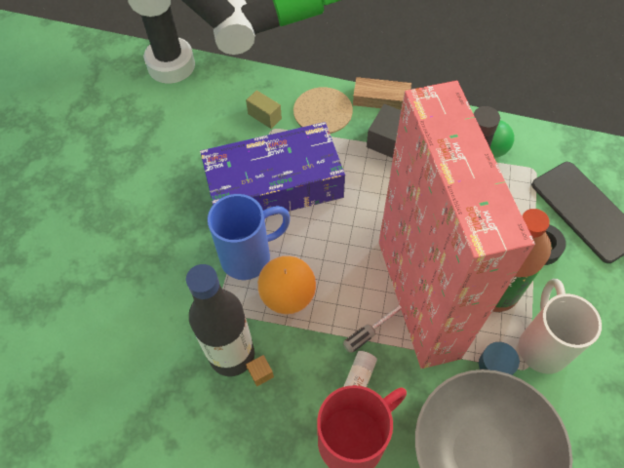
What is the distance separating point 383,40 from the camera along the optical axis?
7.602 feet

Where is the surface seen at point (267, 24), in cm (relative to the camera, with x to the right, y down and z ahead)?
(-6.8, -32.3, 95.1)

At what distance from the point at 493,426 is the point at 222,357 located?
13.25 inches

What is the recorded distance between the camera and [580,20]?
2.354 meters

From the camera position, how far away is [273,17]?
3.099 feet

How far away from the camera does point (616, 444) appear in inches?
29.00

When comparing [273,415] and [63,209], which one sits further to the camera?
[63,209]

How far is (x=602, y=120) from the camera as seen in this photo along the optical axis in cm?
211.8

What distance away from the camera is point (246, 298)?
32.79 inches

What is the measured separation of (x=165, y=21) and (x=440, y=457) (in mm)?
726

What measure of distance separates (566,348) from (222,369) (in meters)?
0.403

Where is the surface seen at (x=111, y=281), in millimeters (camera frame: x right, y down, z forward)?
(-276, 65, 850)

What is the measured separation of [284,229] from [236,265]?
0.084 metres

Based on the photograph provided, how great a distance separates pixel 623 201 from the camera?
0.902 meters

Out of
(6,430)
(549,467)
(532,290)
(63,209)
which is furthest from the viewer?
(63,209)

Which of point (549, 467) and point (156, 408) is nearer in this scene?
point (549, 467)

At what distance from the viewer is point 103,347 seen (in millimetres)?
803
